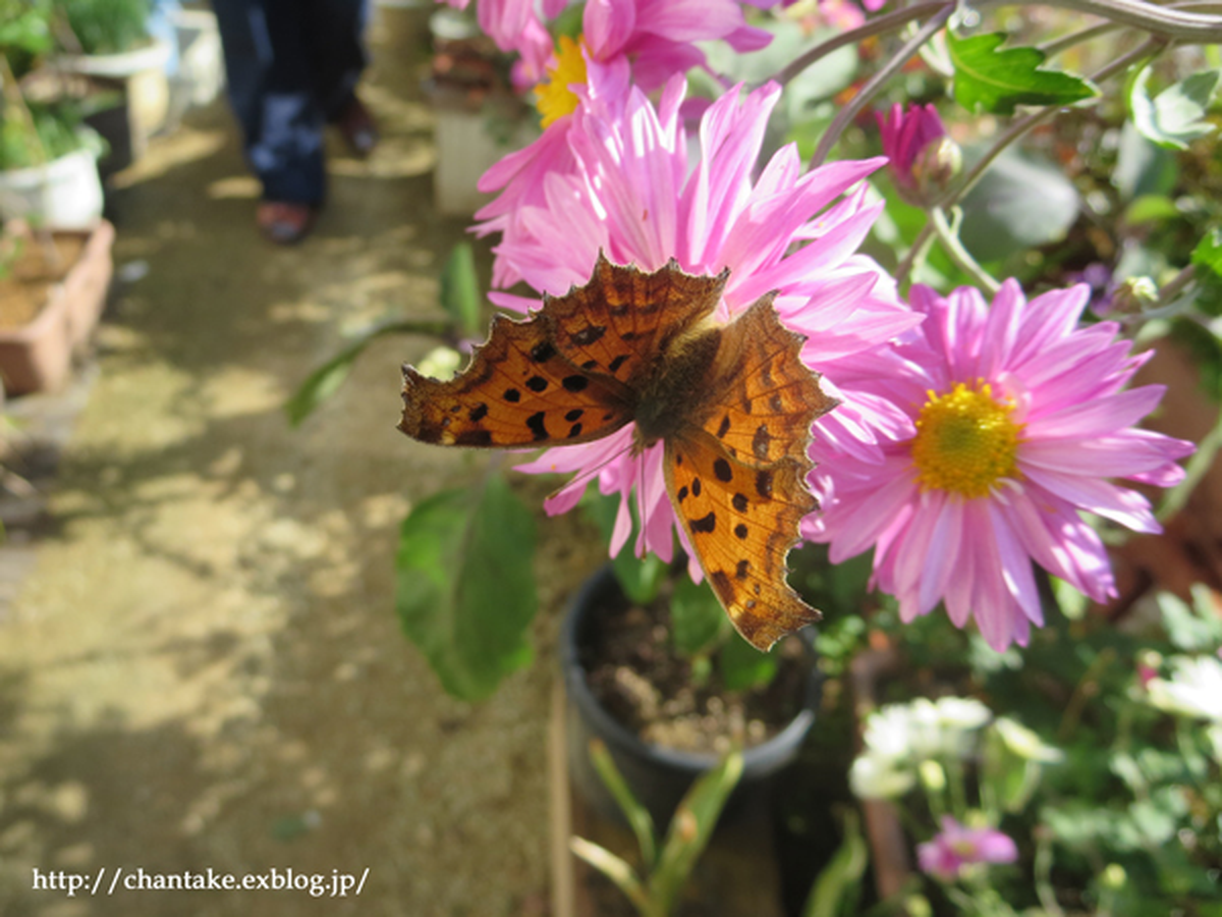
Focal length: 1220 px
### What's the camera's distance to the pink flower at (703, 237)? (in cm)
roughly 16.0cm

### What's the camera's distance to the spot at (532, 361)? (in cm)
roughly 14.4cm

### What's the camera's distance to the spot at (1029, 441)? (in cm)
roughly 17.5cm

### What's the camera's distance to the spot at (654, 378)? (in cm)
roughly 16.1cm

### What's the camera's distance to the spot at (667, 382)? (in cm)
roughly 16.1cm

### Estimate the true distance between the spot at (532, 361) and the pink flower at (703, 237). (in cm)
roughly 3.2cm

